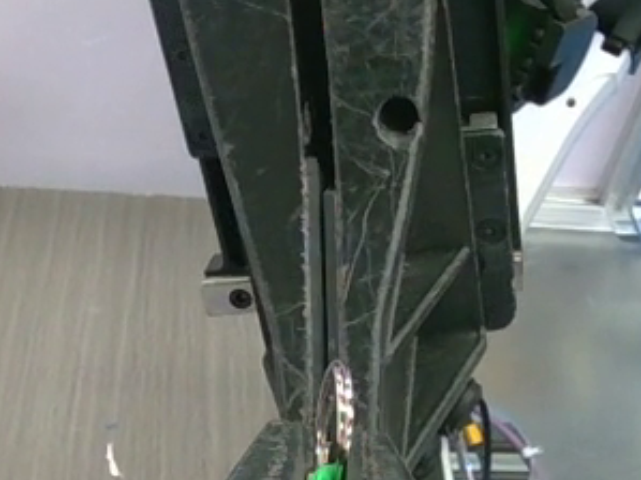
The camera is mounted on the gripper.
> does the camera sit more than 74 millimetres from the spot at pixel x=273, y=136
yes
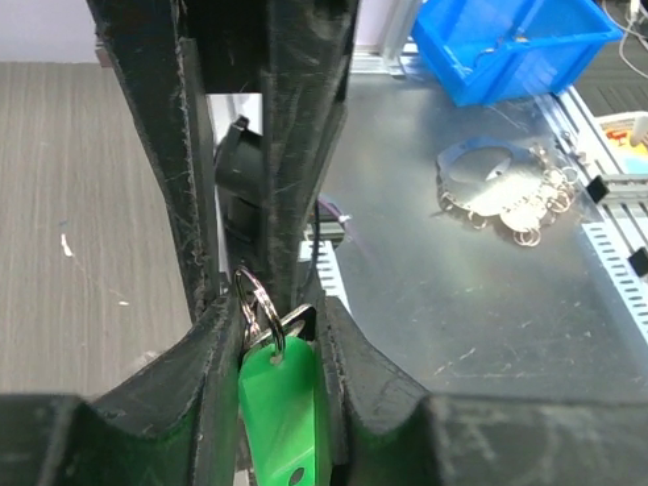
> does the camera sit more than 300 millimetres from the spot at pixel x=198, y=12
no
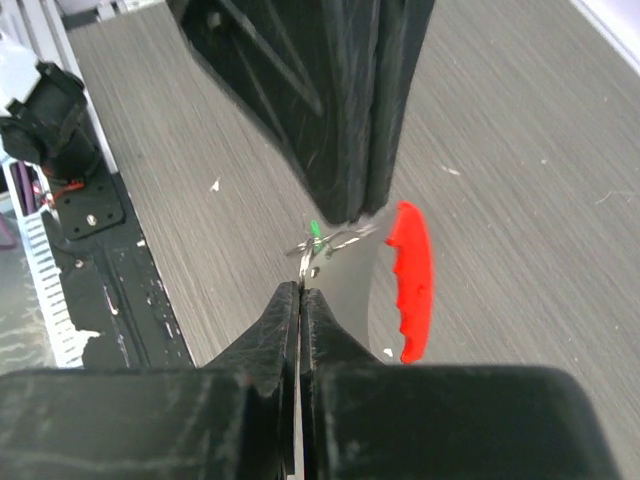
> does the camera sit more than 43 millimetres from the spot at pixel x=253, y=354
yes
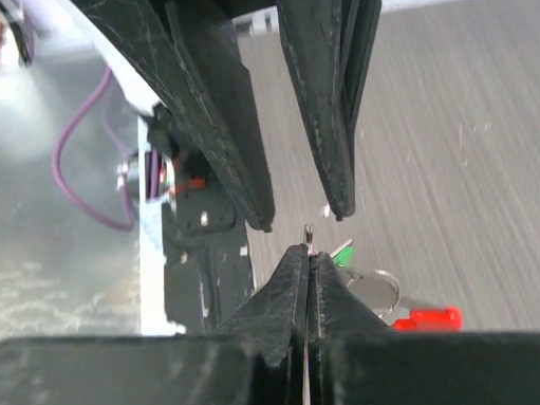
> does the camera sit more than 300 millimetres from the spot at pixel x=2, y=192
yes
